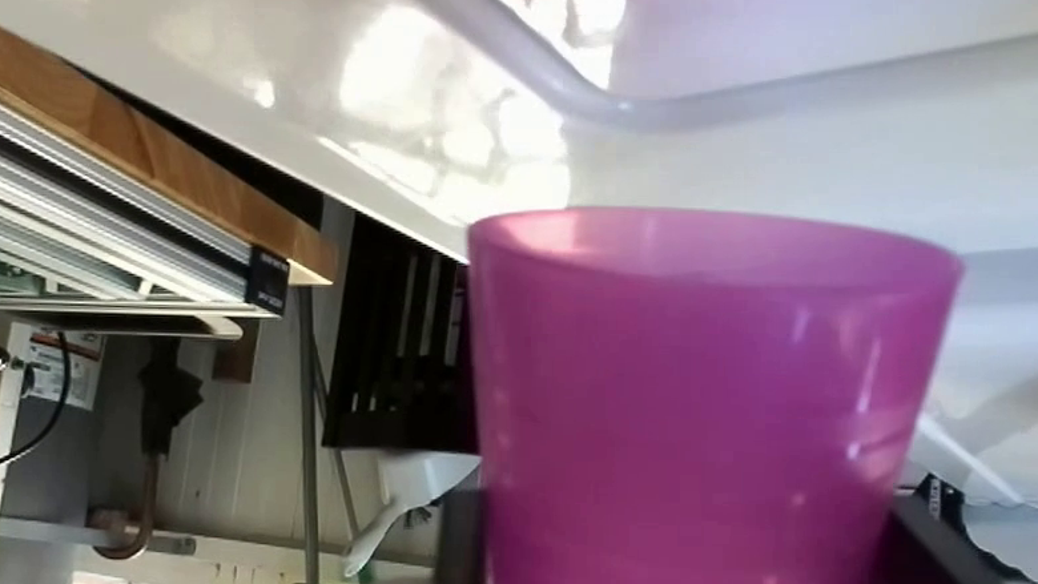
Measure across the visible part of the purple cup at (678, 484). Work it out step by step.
Physical size: about 6.1 cm
Edge pixels: (484, 475), (890, 495)
Size in the image = sqrt((890 - 484)^2 + (495 - 475)^2) = 406 px
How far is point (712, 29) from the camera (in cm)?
16.0
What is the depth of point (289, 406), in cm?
189.4
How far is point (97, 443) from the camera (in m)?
2.058
